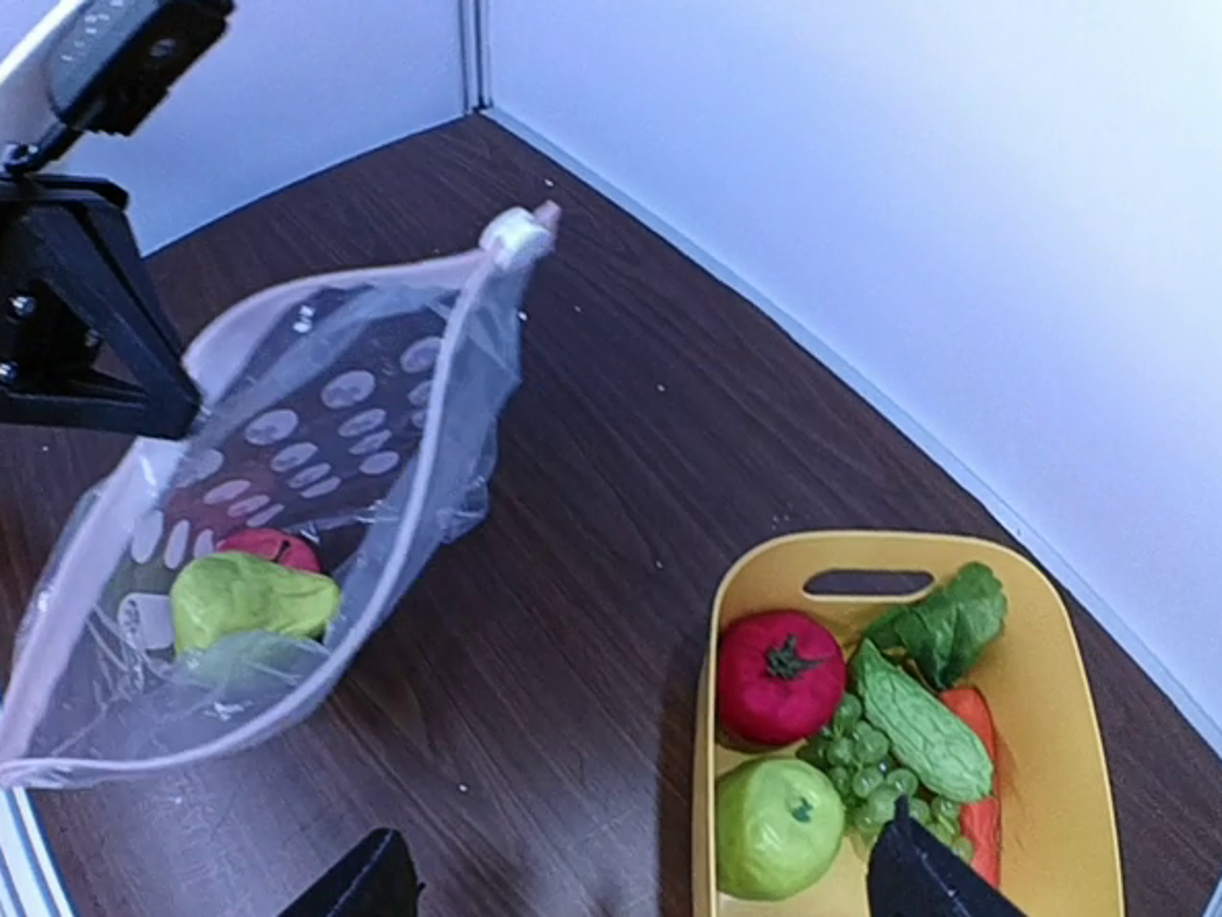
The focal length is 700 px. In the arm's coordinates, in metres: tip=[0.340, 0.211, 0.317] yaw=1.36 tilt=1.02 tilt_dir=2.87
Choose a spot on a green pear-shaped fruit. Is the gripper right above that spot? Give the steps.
Green pear-shaped fruit: pixel (230, 589)
Spot straight below the gripper: (587, 904)
Gap right in the image ≈ -0.177 m
Gap up in the image ≈ 0.123 m
Image right, in the arm's axes = (cos(yaw), sin(yaw)) = (cos(1.36), sin(1.36)) = (0.209, 0.978)
Image up, in the arm's axes = (-sin(yaw), cos(yaw)) = (-0.978, 0.209)
Move = gap right × image right + gap up × image up = -0.177 × (0.209, 0.978) + 0.123 × (-0.978, 0.209) = (-0.157, -0.147) m
Target = tip + move = (0.340, 0.211) + (-0.157, -0.147) = (0.183, 0.064) m
Distance to move = √((-0.157)² + (-0.147)²) = 0.215 m
Lined up (within 0.02 m)? 0.215 ≥ 0.02, so no
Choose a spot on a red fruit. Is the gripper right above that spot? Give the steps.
Red fruit: pixel (779, 661)
Spot straight below the gripper: (587, 904)
Gap right in the image ≈ 0.099 m
Gap up in the image ≈ 0.122 m
Image right, in the arm's axes = (cos(yaw), sin(yaw)) = (cos(1.36), sin(1.36)) = (0.209, 0.978)
Image up, in the arm's axes = (-sin(yaw), cos(yaw)) = (-0.978, 0.209)
Move = gap right × image right + gap up × image up = 0.099 × (0.209, 0.978) + 0.122 × (-0.978, 0.209) = (-0.099, 0.122) m
Target = tip + move = (0.340, 0.211) + (-0.099, 0.122) = (0.241, 0.333) m
Distance to move = √((-0.099)² + 0.122²) = 0.157 m
Lined up (within 0.02 m)? 0.157 ≥ 0.02, so no
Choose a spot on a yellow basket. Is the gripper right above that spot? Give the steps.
Yellow basket: pixel (1059, 831)
Spot straight below the gripper: (587, 904)
Gap right in the image ≈ 0.254 m
Gap up in the image ≈ 0.009 m
Image right, in the arm's axes = (cos(yaw), sin(yaw)) = (cos(1.36), sin(1.36)) = (0.209, 0.978)
Image up, in the arm's axes = (-sin(yaw), cos(yaw)) = (-0.978, 0.209)
Move = gap right × image right + gap up × image up = 0.254 × (0.209, 0.978) + 0.009 × (-0.978, 0.209) = (0.044, 0.250) m
Target = tip + move = (0.340, 0.211) + (0.044, 0.250) = (0.384, 0.461) m
Distance to move = √(0.044² + 0.250²) = 0.254 m
Lined up (within 0.02 m)? 0.254 ≥ 0.02, so no
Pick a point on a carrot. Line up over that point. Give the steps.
Carrot: pixel (981, 816)
Spot straight below the gripper: (587, 904)
Gap right in the image ≈ 0.226 m
Gap up in the image ≈ 0.030 m
Image right, in the arm's axes = (cos(yaw), sin(yaw)) = (cos(1.36), sin(1.36)) = (0.209, 0.978)
Image up, in the arm's axes = (-sin(yaw), cos(yaw)) = (-0.978, 0.209)
Move = gap right × image right + gap up × image up = 0.226 × (0.209, 0.978) + 0.030 × (-0.978, 0.209) = (0.018, 0.227) m
Target = tip + move = (0.340, 0.211) + (0.018, 0.227) = (0.358, 0.438) m
Distance to move = √(0.018² + 0.227²) = 0.228 m
Already lined up (within 0.02 m)? 0.228 ≥ 0.02, so no
